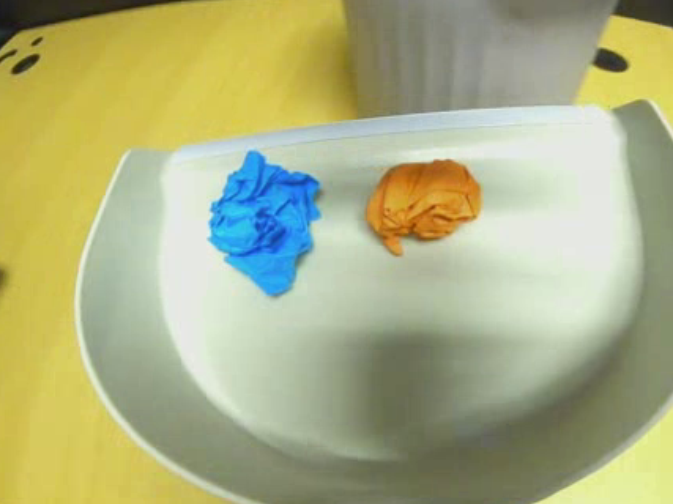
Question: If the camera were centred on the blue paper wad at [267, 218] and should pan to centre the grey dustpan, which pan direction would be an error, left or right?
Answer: Left.

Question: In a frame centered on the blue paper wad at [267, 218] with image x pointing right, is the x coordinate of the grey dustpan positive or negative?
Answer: Positive.

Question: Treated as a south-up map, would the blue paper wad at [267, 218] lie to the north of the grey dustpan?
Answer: No.

